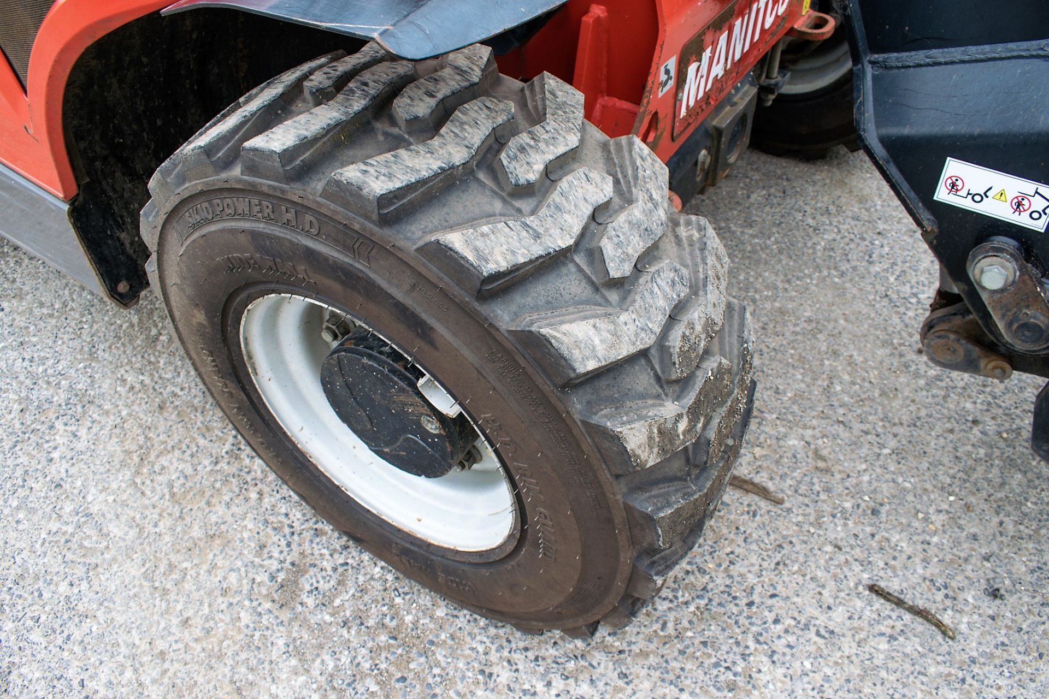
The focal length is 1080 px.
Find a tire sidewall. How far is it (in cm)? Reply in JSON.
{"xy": [446, 346], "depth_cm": 116.5}
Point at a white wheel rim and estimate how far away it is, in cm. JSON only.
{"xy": [347, 455], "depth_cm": 160.3}
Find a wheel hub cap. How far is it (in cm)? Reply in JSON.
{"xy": [392, 407], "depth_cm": 137.6}
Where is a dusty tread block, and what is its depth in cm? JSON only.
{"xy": [422, 158], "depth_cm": 112.9}
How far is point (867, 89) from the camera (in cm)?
126.4
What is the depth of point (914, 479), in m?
1.736
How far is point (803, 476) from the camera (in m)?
1.749
